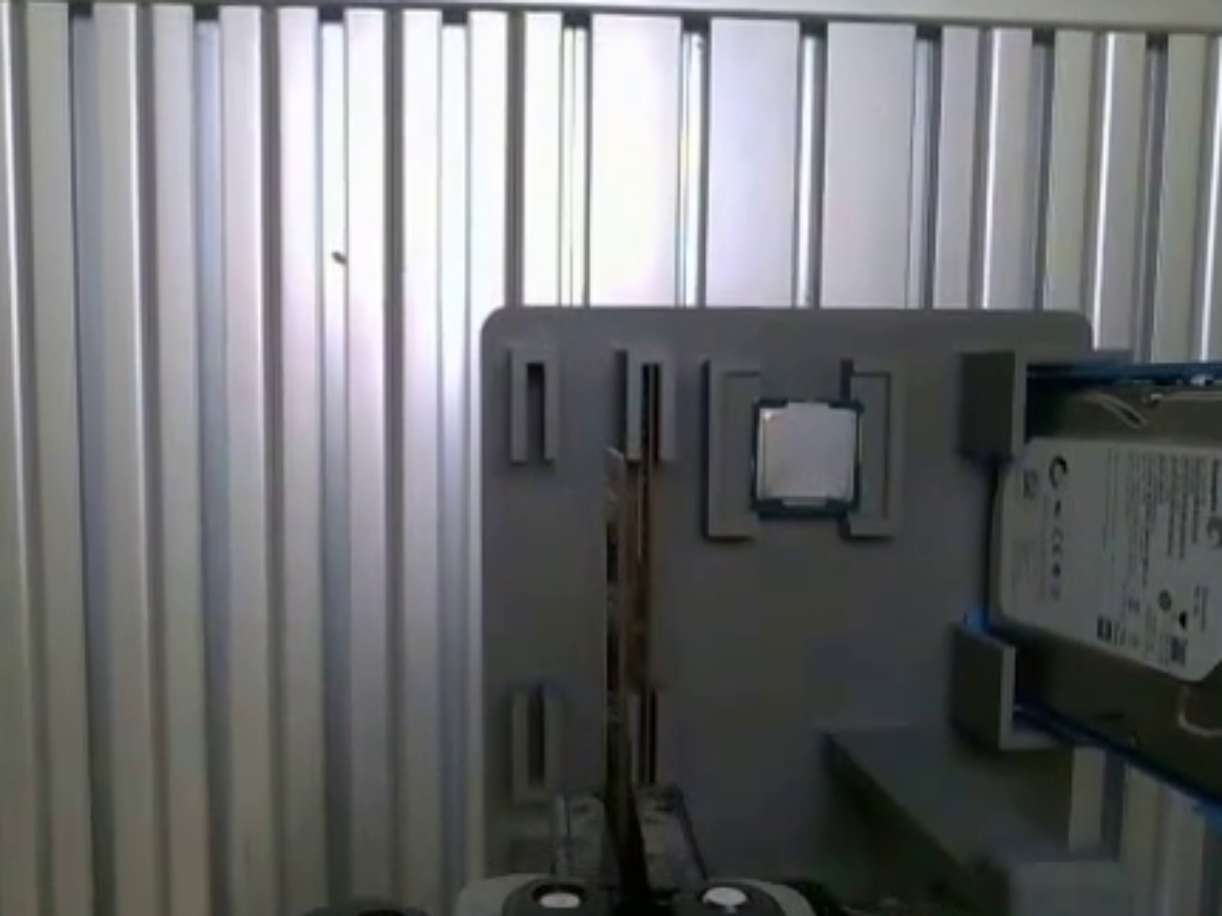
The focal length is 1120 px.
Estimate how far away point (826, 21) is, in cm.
36.9
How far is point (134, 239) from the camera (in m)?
0.362
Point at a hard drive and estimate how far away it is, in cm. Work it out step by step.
Location: (1197, 611)
Endpoints: (1193, 790), (1208, 379)
Size in the image = √((1208 − 1193)² + (790 − 379)²) = 411 px
Physical size ≈ 10.2 cm
Depth = focal length × physical size / size in the image = 1120 × 10.2 / 411 = 27.8 cm
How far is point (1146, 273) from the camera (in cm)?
38.4
